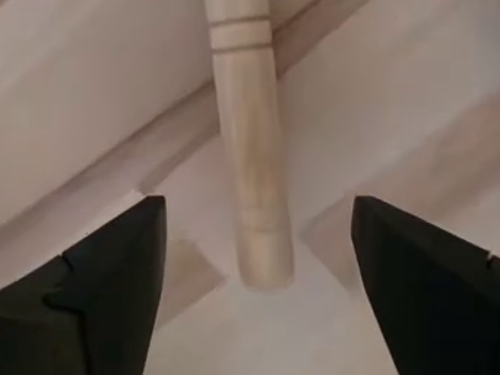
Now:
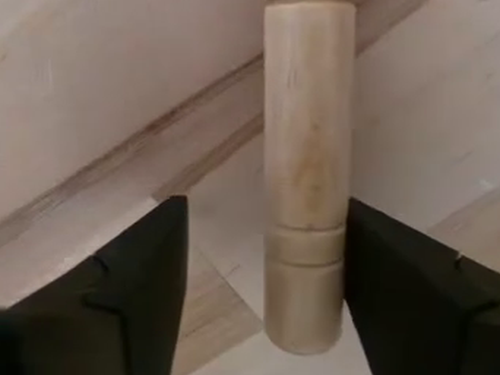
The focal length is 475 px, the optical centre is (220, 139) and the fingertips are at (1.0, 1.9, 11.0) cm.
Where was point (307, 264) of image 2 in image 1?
[261, 230]
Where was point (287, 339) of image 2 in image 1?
[254, 283]
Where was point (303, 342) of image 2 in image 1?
[266, 283]
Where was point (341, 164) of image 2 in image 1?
[275, 161]
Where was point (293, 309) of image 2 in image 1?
[254, 261]
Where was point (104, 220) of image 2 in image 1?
[101, 207]
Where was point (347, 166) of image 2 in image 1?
[280, 161]
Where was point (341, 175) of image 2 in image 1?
[276, 168]
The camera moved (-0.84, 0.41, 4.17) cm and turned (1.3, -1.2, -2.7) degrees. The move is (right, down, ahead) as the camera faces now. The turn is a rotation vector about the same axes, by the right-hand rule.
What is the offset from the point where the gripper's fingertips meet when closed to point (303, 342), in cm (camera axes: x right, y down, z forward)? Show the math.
Same point in image 1: (266, 283)
Lens distortion: small
Corrected for the turn = (266, 283) rotated by (-1.3, 1.2, 2.7) degrees = (269, 297)
Shift in y = 297 - 342 = -45 px
Pixels from centre = 297 - 139 = 158 px
Depth = (focal length * move down - pixels from centre * move ahead) / shift = (475 * 0.41 - 158 * 4.17) / (-45) = (194.75 - 658.86) / (-45) = -464.11 / (-45) = 10.3 cm
Right of the camera = (x - centre x) * depth / focal length = (303 - 220) * 10.3 / 475 = 1.8 cm
Down from the camera = (y - centre y) * depth / focal length = (342 - 139) * 10.3 / 475 = 4.4 cm
Offset = (right, down, depth) - fingertips = (1.8, 4.4, 10.3) - (1.0, 1.9, 11.0) = (0.8, 2.5, -0.7) cm
Between the fingers? no
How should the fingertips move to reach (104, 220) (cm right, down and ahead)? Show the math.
Same point in image 1: (101, 207)
Lens distortion: small
Corrected for the turn = (101, 207) rotated by (-1.3, 1.2, 2.7) degrees = (108, 212)
Shift in y = 212 - 220 = -8 px, too small to triangulate
Depth by eye ~ 11.8 cm
Right of the camera = (x - centre x) * depth / focal length = (104 - 220) * 11.8 / 475 = -2.9 cm
Down from the camera = (y - centre y) * depth / focal length = (220 - 139) * 11.8 / 475 = 2.0 cm
Offset = (right, down, depth) - fingertips = (-2.9, 2.0, 11.8) - (1.0, 1.9, 11.0) = (-3.9, 0.1, 0.8) cm
Between the fingers? maybe
